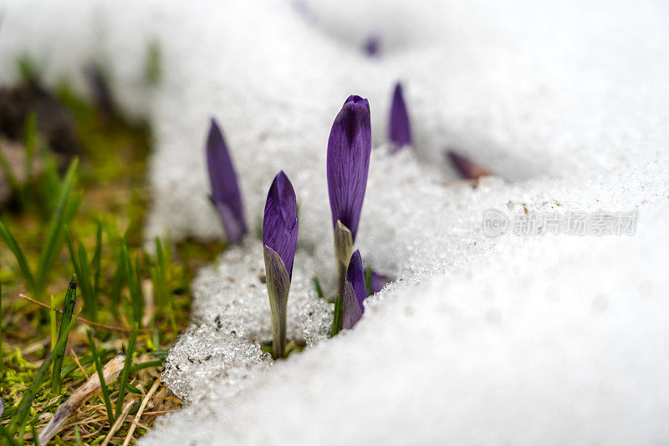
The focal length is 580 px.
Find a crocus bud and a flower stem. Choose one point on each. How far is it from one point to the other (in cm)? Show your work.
Crocus bud: pixel (279, 253), depth: about 14.8 cm
Flower stem: pixel (341, 268), depth: about 16.5 cm
Gap across the image: about 1.7 cm
Depth gap = 16.5 - 14.8 = 1.7 cm
Total distance = sqrt(gap across the image^2 + depth gap^2) = sqrt(1.7^2 + 1.7^2) = 2.4 cm
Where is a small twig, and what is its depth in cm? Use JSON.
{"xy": [85, 321], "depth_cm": 16.6}
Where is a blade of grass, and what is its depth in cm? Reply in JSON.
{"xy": [55, 228], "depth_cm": 18.7}
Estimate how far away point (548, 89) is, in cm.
21.9
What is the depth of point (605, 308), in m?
0.126
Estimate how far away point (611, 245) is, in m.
0.138
